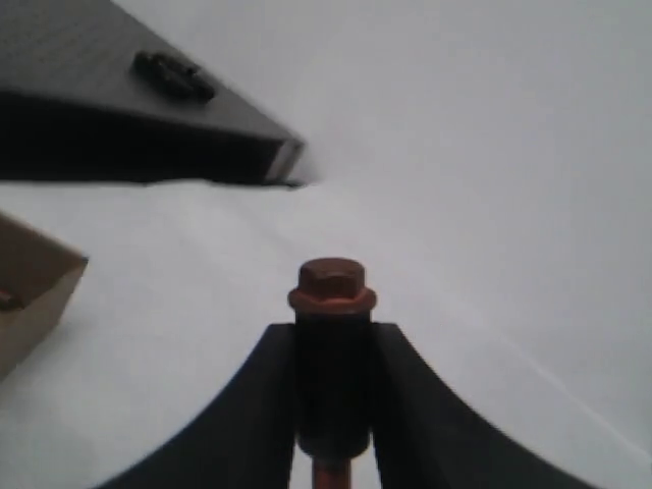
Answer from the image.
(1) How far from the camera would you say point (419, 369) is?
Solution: 9.3 centimetres
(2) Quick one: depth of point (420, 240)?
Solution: 75.1 centimetres
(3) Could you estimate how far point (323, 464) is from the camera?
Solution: 11.1 centimetres
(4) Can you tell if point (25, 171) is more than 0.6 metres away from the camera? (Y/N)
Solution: N
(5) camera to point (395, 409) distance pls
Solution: 8.5 centimetres
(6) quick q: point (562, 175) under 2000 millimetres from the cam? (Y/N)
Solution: Y
